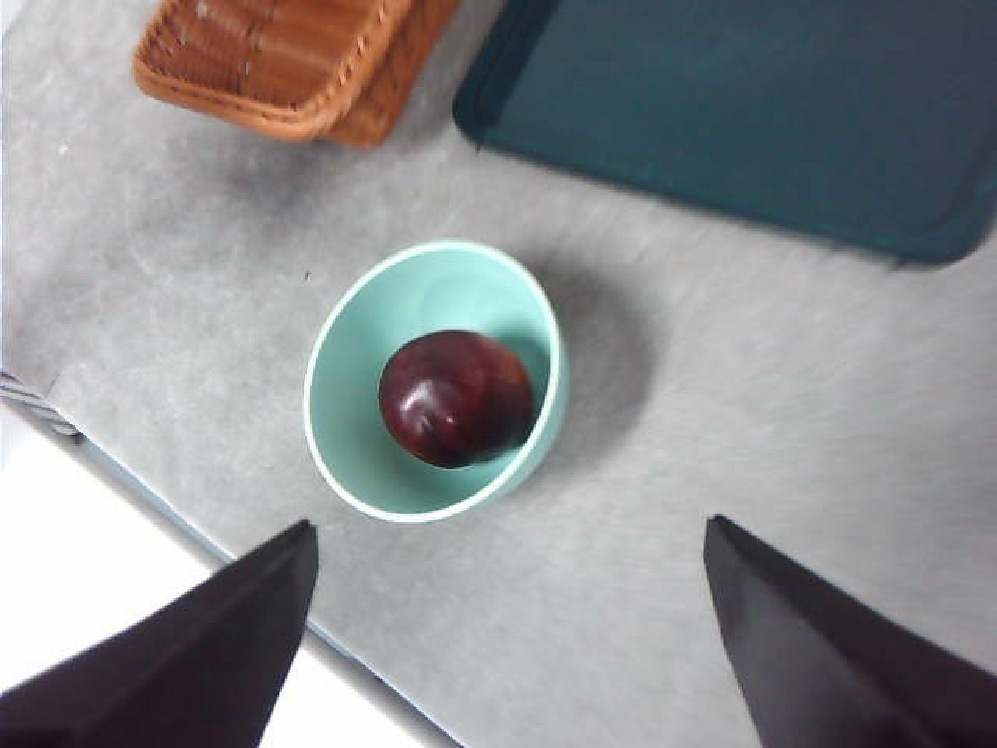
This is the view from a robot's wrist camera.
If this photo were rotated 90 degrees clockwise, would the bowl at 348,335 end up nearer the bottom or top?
top
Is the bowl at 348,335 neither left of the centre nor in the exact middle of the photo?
no
